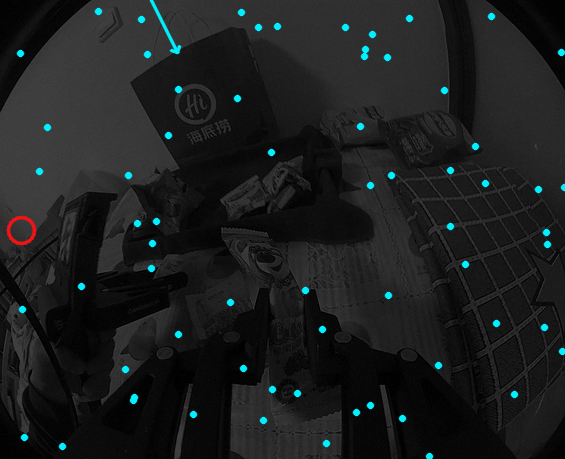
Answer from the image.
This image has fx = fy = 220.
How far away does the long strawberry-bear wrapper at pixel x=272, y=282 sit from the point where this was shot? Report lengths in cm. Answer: Roughly 11.0 centimeters.
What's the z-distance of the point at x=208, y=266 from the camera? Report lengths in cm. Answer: Roughly 26.3 centimeters.
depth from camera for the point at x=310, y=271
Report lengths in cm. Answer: Roughly 22.6 centimeters.
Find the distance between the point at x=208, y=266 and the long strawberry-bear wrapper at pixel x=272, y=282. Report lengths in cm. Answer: Roughly 17.9 centimeters.
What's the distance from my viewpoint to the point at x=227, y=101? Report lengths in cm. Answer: Roughly 31.7 centimeters.
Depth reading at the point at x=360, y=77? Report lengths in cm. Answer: Roughly 36.3 centimeters.
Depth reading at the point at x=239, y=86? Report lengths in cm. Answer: Roughly 29.6 centimeters.
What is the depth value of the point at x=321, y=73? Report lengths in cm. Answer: Roughly 36.5 centimeters.
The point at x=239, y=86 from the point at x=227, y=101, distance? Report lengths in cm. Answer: Roughly 3.7 centimeters.
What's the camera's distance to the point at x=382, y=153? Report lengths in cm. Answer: Roughly 34.2 centimeters.
